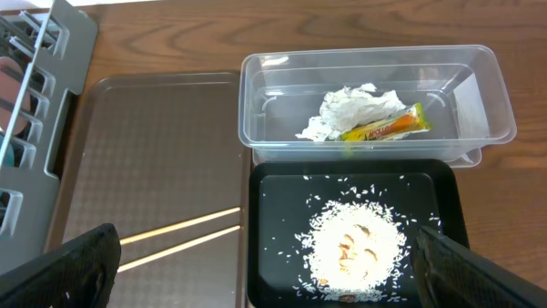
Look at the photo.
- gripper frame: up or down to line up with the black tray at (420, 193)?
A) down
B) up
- A
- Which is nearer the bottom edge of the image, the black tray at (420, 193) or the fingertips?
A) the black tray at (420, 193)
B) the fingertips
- B
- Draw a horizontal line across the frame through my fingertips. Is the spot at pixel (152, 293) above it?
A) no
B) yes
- A
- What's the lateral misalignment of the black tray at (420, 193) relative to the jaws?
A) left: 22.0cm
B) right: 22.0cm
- B
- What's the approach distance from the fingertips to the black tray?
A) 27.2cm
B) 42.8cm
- A
